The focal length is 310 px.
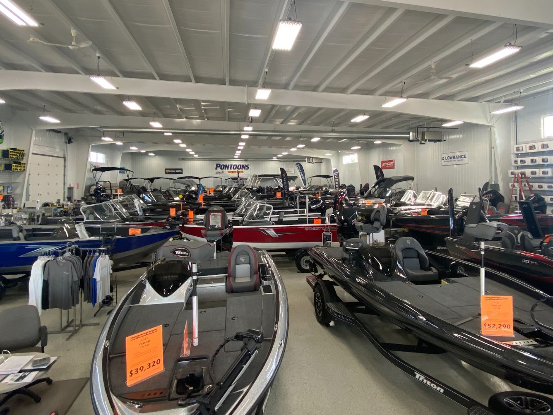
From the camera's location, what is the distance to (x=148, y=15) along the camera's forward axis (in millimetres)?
5037

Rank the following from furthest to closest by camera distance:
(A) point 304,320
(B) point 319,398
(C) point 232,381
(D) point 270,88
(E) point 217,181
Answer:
(E) point 217,181, (D) point 270,88, (A) point 304,320, (B) point 319,398, (C) point 232,381

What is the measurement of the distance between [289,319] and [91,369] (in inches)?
105

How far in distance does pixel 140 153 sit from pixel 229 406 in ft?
96.5

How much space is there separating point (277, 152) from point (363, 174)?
7784 mm

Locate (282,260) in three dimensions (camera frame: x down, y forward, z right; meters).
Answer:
(1.27, 8.04, 0.20)

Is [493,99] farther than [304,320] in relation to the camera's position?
Yes

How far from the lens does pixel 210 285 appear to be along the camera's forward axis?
360 cm

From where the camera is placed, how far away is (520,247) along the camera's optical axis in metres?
4.22

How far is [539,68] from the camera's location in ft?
23.1

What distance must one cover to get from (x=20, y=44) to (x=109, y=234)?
475cm

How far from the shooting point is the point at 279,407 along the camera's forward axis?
2850 millimetres

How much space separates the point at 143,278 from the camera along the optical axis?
354 centimetres

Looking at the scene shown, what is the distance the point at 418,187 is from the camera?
55.0 ft

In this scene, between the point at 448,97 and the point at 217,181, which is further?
the point at 217,181

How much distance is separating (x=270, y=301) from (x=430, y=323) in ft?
4.61

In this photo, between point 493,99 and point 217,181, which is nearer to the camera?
point 493,99

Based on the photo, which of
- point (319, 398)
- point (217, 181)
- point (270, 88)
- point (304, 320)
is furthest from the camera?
point (217, 181)

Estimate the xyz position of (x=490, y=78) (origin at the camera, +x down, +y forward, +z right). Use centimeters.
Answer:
(-360, 803, 599)

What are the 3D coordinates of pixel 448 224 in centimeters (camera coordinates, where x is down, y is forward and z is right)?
(36, 731, 413)

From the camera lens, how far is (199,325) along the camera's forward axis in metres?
2.87

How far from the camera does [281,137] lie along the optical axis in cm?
1875

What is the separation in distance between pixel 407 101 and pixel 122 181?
12.2 meters
